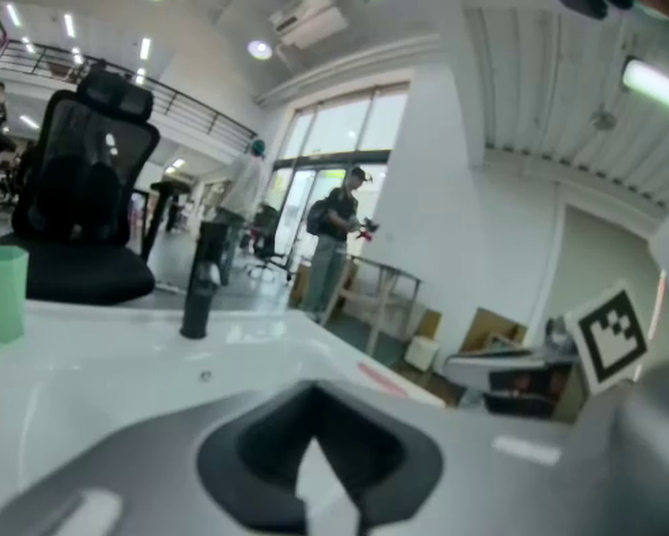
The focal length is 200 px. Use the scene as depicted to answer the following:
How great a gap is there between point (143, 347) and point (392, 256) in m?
2.809

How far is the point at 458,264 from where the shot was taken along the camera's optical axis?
2.316m

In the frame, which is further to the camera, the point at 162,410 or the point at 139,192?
the point at 139,192

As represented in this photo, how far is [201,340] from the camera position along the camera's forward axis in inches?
10.35

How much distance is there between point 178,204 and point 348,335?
16.040 feet

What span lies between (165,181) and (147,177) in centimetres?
174.1

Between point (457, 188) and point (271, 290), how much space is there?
9.133 ft

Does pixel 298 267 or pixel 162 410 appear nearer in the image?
pixel 162 410

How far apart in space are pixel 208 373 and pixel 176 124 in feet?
20.141

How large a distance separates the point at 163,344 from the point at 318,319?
5.996 feet

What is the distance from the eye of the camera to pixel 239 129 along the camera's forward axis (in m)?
4.935

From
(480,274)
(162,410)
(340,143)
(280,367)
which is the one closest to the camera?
(162,410)

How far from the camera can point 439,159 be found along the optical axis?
8.437 ft

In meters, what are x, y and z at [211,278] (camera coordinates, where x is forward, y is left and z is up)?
(0.200, 0.134, -0.010)

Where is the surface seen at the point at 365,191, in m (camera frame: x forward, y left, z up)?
(3.521, -0.549, 1.350)

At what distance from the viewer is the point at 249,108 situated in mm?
4870

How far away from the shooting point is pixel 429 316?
93.75 inches

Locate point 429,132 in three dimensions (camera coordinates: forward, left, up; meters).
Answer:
(2.686, -1.440, 2.015)

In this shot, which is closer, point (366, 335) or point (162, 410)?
point (162, 410)

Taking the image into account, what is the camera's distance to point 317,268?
77.84 inches

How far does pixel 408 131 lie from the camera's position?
9.400 feet

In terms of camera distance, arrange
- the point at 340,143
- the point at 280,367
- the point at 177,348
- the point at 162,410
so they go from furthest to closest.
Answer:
1. the point at 340,143
2. the point at 280,367
3. the point at 177,348
4. the point at 162,410

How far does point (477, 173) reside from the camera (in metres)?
2.286
